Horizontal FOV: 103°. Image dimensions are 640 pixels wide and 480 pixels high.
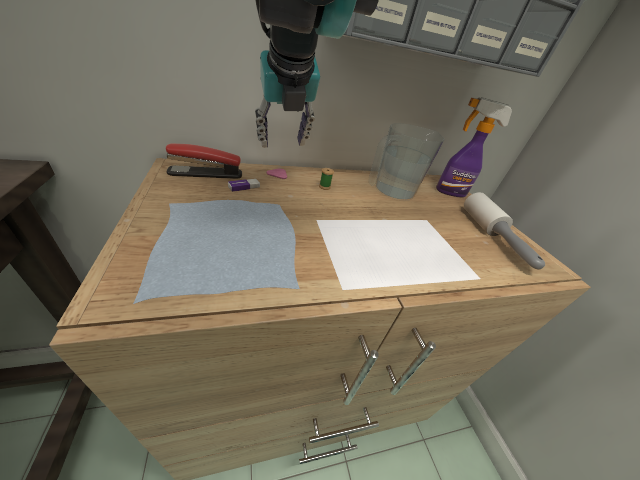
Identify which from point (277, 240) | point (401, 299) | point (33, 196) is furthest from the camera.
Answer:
point (33, 196)

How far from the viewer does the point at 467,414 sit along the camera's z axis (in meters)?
1.014

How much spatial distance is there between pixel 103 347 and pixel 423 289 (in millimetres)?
407

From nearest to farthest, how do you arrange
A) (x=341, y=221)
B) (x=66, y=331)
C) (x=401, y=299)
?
(x=66, y=331) < (x=401, y=299) < (x=341, y=221)

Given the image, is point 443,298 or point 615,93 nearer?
point 443,298

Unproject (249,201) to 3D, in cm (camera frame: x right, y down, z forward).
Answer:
(-13.8, -7.5, 50.4)

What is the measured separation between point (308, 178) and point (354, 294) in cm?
35.6

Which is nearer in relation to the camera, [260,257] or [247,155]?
[260,257]

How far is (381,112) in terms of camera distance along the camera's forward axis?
2.076ft

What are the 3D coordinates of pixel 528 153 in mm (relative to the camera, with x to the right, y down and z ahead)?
(641, -266, 791)

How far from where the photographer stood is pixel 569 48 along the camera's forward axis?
638mm

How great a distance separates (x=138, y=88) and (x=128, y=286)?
1.348 ft

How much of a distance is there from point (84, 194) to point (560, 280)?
3.318 feet

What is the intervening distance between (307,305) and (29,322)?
1.014m

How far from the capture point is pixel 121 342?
0.894ft

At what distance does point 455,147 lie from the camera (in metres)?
0.746

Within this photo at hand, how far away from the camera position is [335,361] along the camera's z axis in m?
0.425

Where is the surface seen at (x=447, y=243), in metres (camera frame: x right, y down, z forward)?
(0.250, 0.007, 0.503)

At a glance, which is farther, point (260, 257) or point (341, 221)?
point (341, 221)

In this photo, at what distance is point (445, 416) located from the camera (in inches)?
39.73

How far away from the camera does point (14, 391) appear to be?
85.1 centimetres

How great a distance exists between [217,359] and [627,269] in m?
0.882

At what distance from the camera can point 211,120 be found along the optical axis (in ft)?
1.836
